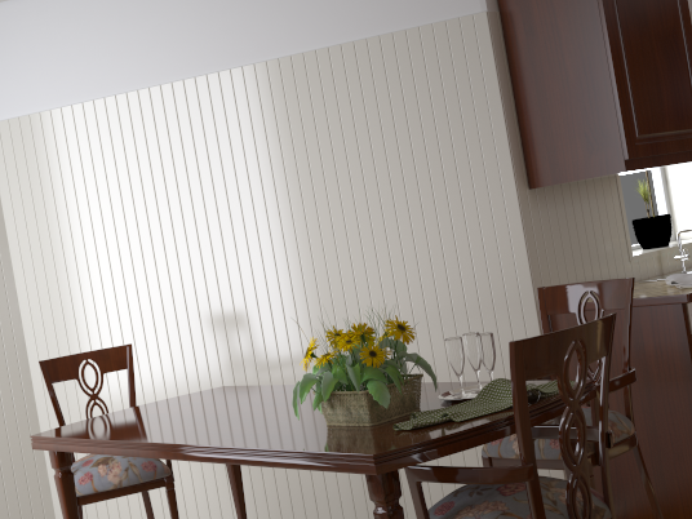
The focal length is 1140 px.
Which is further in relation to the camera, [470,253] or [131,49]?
[131,49]

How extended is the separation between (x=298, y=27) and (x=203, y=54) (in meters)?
0.42

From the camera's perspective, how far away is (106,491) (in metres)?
3.74

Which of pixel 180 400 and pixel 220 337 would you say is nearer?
pixel 180 400

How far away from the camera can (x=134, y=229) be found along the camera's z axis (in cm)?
476

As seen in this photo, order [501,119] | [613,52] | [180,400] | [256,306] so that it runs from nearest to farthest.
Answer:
[180,400] < [613,52] < [501,119] < [256,306]

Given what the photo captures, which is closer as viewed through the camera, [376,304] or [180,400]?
[180,400]

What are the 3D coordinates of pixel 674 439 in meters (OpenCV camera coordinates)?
(1.14, 0.63, 4.01)

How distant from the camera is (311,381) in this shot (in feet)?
8.75

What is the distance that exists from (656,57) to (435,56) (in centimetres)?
81

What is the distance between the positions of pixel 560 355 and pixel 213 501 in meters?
2.75

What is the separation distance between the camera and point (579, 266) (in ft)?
14.8

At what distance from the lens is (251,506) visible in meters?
4.69

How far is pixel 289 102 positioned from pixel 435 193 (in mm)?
691

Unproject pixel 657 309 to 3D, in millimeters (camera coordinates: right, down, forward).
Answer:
(1078, 172, 3991)

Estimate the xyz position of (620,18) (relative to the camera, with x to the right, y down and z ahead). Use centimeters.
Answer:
(97, -85, 407)

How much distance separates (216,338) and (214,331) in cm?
3

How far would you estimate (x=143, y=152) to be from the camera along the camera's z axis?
4.72 metres

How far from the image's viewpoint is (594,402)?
10.1 ft

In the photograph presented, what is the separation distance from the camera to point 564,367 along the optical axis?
2.32m

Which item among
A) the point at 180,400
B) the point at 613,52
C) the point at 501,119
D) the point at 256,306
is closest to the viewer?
the point at 180,400

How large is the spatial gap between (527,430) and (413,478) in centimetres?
30

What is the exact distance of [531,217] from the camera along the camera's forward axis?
436 centimetres
